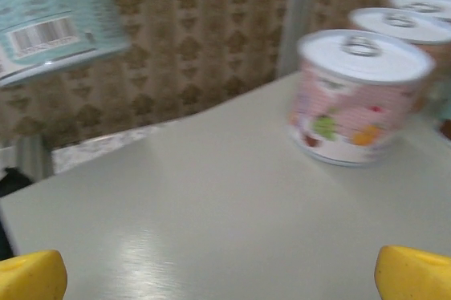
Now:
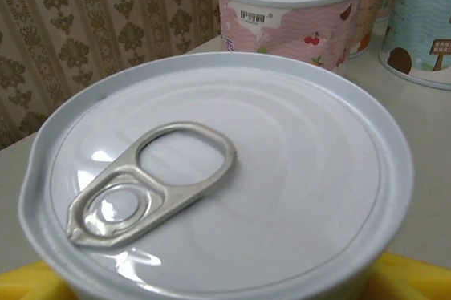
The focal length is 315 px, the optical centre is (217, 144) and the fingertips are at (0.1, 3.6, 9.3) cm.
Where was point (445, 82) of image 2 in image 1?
out of view
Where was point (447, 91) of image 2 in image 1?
out of view
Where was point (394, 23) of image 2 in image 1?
[450, 97]
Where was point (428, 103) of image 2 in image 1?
out of view
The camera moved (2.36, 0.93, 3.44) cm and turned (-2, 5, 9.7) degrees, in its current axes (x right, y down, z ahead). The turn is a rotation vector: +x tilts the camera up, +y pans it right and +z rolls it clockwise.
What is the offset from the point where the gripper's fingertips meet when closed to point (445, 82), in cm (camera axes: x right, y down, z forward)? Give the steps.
Match in image 1: out of view, so can't triangulate
Estimated depth ≈ 18.2 cm
Right of the camera ≈ 13.4 cm
Down from the camera ≈ -3.6 cm
From the fingertips = (right, down, depth) - fingertips = (13.4, -3.6, 18.2) - (0.1, 3.6, 9.3) = (13.3, -7.2, 8.9) cm
Would the fingertips close on that exact spot? no
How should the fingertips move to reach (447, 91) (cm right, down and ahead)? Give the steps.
Match in image 1: out of view, so can't triangulate
Estimated depth ≈ 18.4 cm
Right of the camera ≈ 13.7 cm
Down from the camera ≈ -3.2 cm
From the fingertips = (right, down, depth) - fingertips = (13.7, -3.2, 18.4) - (0.1, 3.6, 9.3) = (13.6, -6.8, 9.1) cm
Would the fingertips close on that exact spot? no
